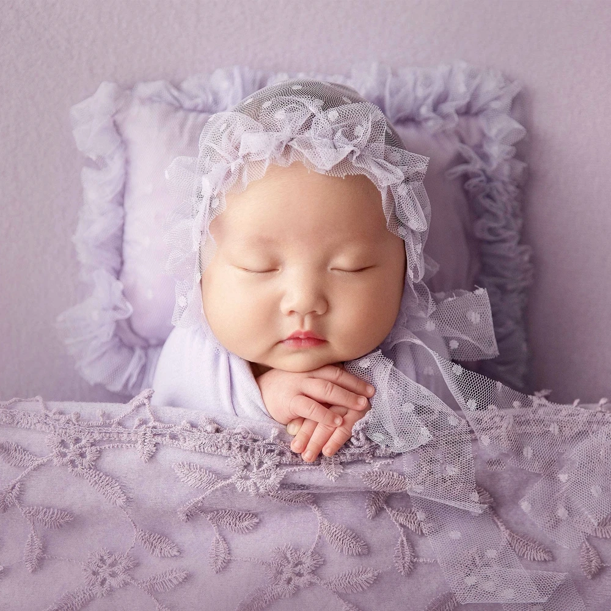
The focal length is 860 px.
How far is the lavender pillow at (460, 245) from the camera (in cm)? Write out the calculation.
Edge pixels: (74, 236), (521, 233)
Real size ≈ 25.4 cm
Size in pixels = √((521 − 74)² + (236 − 233)²) = 447 px
Distance = focal length × real size ÷ size in pixels = 860 × 25.4 ÷ 447 = 48.9 cm
